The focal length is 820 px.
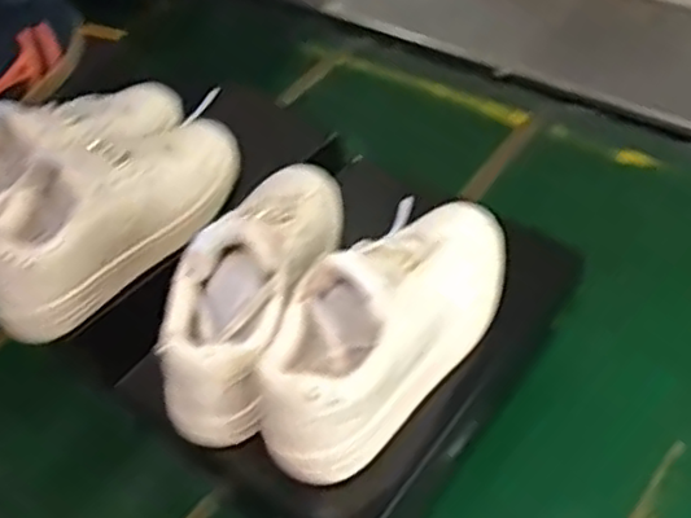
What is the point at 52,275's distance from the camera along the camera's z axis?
62.4 cm

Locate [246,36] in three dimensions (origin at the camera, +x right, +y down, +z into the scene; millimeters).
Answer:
(-125, -282, 1038)

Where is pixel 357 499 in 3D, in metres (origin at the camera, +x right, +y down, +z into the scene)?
(0.009, 0.181, 0.616)

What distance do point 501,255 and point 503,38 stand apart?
1.916ft

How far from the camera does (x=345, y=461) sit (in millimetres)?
550

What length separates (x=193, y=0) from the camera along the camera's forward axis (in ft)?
3.33

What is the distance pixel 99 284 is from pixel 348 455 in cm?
25.6

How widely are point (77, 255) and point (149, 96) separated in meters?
0.19

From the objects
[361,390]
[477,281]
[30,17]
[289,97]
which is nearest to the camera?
[361,390]

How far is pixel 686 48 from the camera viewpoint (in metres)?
0.98

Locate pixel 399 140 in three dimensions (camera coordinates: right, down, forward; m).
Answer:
(0.067, -0.147, 1.014)

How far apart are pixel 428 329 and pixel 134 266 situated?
261 mm

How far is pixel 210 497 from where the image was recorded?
2.217 ft

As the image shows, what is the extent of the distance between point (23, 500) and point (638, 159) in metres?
0.72

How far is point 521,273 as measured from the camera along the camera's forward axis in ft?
2.17

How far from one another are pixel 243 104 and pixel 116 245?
41.5 cm

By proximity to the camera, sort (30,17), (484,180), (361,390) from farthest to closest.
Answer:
(484,180), (30,17), (361,390)

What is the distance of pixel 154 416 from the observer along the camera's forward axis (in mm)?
771

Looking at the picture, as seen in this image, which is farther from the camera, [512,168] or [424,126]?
[424,126]

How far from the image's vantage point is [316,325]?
1.875 ft

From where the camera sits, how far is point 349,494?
61.5 centimetres

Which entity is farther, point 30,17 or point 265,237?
point 30,17

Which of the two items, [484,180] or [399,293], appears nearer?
[399,293]
